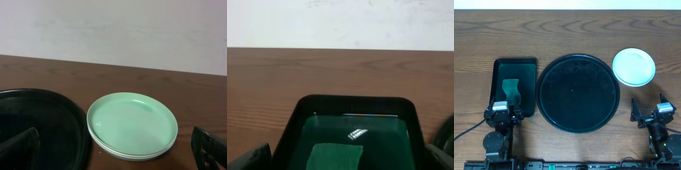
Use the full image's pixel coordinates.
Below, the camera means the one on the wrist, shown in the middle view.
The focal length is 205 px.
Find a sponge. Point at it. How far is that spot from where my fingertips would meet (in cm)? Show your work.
Where the fingertips would meet: at (344, 154), depth ~ 9.5 cm
Sponge: at (335, 167), depth ~ 24.2 cm
Ahead = object depth - fingertip depth = 24.2 - 9.5 = 14.7 cm
Right of the fingertips ~ -1.2 cm
Down from the fingertips ~ 6.7 cm
Straight-line distance = sqrt(ahead**2 + right**2 + down**2) = sqrt(14.7**2 + (-1.2)**2 + 6.7**2) = 16.2 cm
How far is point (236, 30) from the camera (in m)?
0.620
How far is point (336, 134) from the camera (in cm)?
32.4
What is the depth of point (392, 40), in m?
0.581
